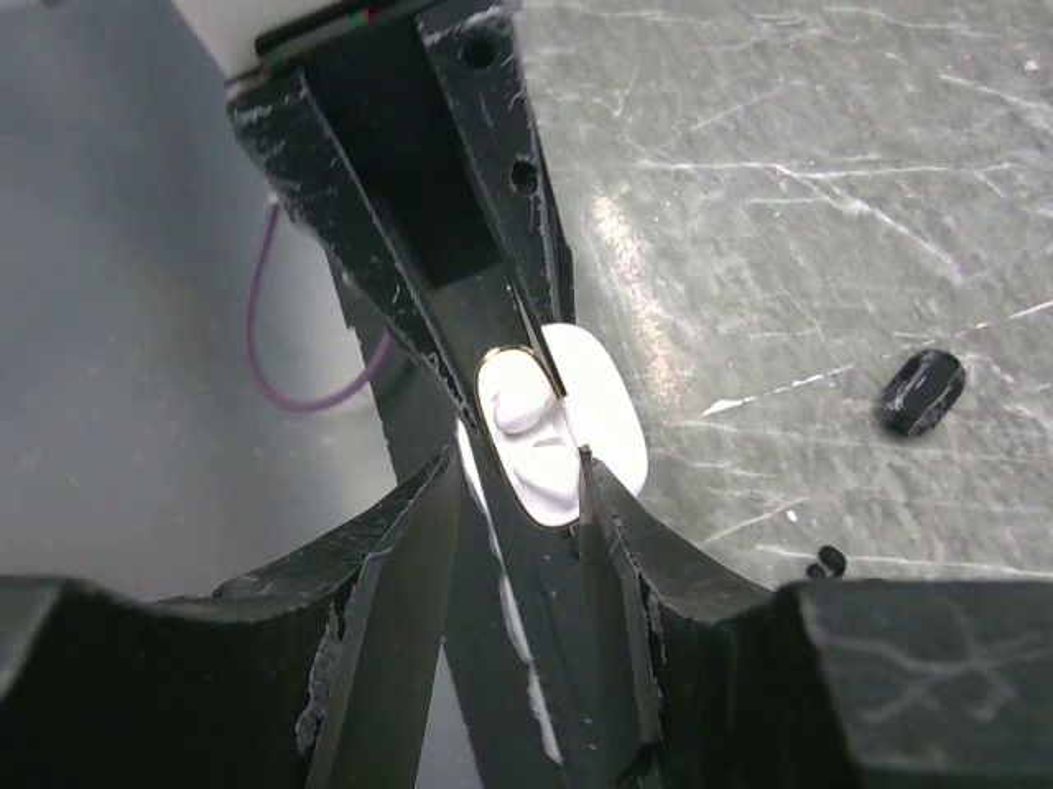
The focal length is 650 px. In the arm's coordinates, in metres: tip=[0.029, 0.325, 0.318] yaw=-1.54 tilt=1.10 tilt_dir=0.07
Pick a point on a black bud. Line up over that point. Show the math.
Black bud: pixel (918, 392)
Spot straight below the gripper: (528, 480)
Offset right in the picture ≈ 0.233 m
Offset up in the picture ≈ 0.079 m
Picture right, in the arm's axes = (cos(yaw), sin(yaw)) = (cos(-1.54), sin(-1.54)) = (0.031, -1.000)
Picture up, in the arm's axes = (-sin(yaw), cos(yaw)) = (1.000, 0.031)
Move = offset right × picture right + offset up × picture up = 0.233 × (0.031, -1.000) + 0.079 × (1.000, 0.031) = (0.086, -0.231) m
Goal = tip + move = (0.029, 0.325) + (0.086, -0.231) = (0.115, 0.094) m
Length of the move = √(0.086² + (-0.231)²) = 0.246 m
Already lined up (within 0.02 m)? 0.246 ≥ 0.02, so no
